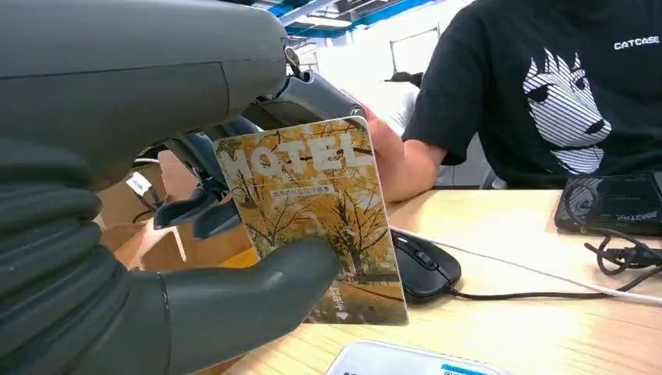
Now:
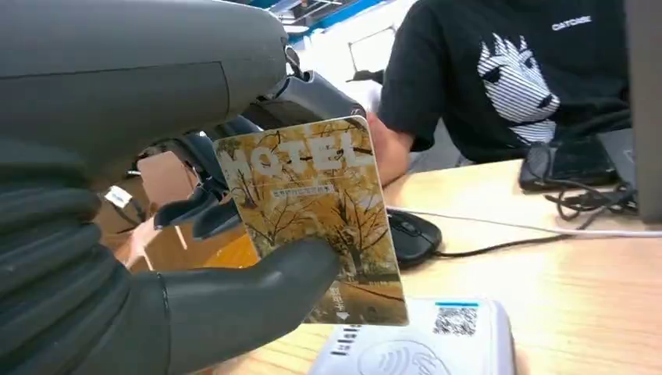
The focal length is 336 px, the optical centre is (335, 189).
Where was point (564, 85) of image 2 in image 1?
[619, 111]
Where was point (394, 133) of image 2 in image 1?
[424, 145]
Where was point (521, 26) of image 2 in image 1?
[579, 43]
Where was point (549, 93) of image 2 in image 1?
[601, 118]
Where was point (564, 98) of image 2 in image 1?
[618, 125]
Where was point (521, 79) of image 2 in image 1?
[569, 100]
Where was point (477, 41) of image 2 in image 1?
[526, 55]
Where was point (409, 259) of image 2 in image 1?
[421, 295]
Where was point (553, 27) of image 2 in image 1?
[615, 46]
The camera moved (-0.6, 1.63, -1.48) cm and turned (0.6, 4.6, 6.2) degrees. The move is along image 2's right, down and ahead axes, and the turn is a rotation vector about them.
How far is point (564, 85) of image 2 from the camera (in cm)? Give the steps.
In image 1: (619, 111)
Lens distortion: small
Without the rotation = (619, 111) rotated by (-0.6, -4.6, -6.2) degrees = (566, 92)
Disparity in y = 92 − 85 = 7 px, too small to triangulate
Depth by eye ≈ 56.4 cm
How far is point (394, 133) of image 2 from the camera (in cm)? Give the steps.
In image 1: (424, 145)
Lens distortion: small
Without the rotation = (424, 145) rotated by (-0.6, -4.6, -6.2) degrees = (391, 142)
Disparity in y = 142 − 133 = 9 px, too small to triangulate
Depth by eye ≈ 57.0 cm
